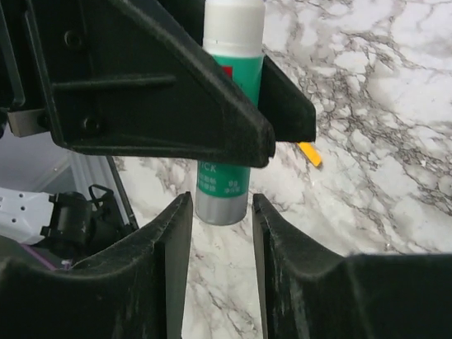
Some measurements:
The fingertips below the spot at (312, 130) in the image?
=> Yes
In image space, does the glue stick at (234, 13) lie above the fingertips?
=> Yes
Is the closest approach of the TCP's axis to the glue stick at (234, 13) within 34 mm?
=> No
